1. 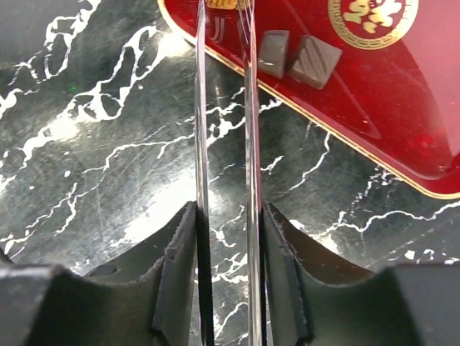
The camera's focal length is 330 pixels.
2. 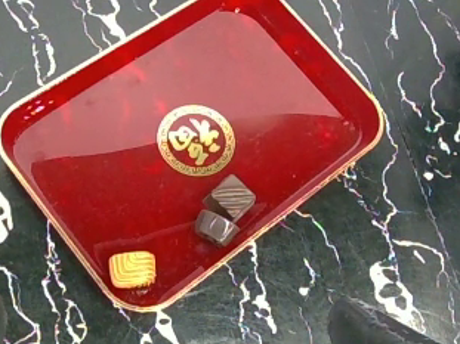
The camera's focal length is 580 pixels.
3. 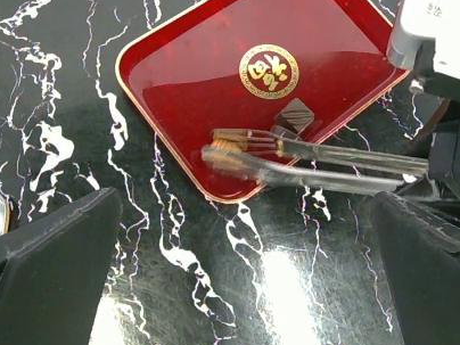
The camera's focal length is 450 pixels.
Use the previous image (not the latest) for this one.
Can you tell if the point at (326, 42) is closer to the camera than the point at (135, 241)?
no
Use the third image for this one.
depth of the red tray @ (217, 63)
approx. 40.1 cm
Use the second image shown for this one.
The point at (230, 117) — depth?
approx. 42.6 cm
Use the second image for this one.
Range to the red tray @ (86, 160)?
approx. 38.9 cm
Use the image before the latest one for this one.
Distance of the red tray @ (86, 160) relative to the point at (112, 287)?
approx. 9.3 cm
